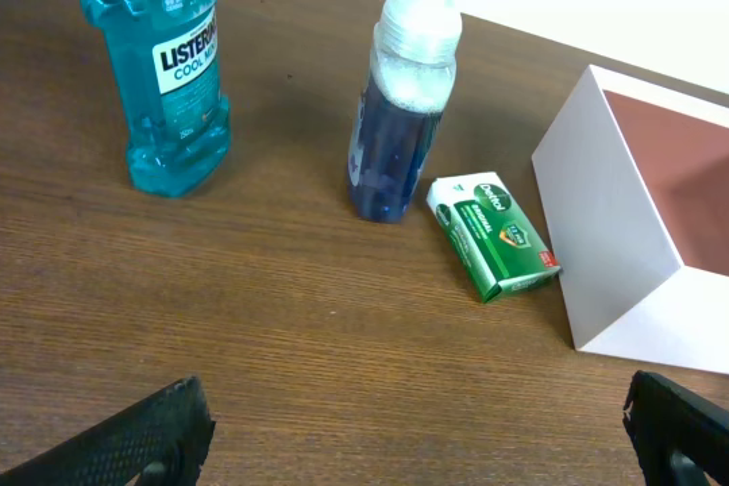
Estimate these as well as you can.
What translation, sideways and vertical only, points the jaws at the teal Listerine Cool Mint mouthwash at pixel [159, 31]? Answer: Shift it 11.4 centimetres left and 7.2 centimetres up.
In the approach direction, what's the distance between the fingertips and the teal Listerine Cool Mint mouthwash at pixel [159, 31]? Answer: Roughly 13.8 centimetres ahead of the tips.
